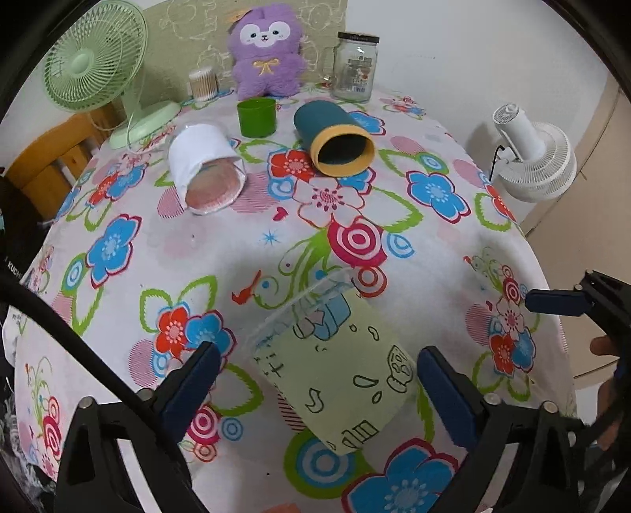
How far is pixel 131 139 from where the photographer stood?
0.297 metres

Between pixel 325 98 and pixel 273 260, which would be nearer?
pixel 273 260

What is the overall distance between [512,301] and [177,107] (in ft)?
2.066

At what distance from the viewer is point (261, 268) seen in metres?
0.185

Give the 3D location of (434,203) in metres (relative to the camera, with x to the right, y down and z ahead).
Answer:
(0.125, -0.078, 0.232)

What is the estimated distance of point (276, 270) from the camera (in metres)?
0.185

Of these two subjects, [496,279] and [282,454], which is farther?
[496,279]

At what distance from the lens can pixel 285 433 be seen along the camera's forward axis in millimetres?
129

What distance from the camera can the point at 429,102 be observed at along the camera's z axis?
475 mm

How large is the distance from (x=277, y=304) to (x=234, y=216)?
0.097 m

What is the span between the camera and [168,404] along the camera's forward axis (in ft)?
0.205

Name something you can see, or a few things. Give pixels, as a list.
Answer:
- teal cup [331, 136]
- pale green cup [335, 375]

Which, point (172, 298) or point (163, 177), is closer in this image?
point (172, 298)

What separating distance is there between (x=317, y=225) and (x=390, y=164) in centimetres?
13.6

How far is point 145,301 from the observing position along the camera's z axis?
0.543ft

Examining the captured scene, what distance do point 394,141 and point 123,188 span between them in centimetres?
38.3

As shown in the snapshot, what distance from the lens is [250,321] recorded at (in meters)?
0.164

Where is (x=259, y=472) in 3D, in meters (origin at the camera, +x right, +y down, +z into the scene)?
(-0.037, 0.126, 0.114)
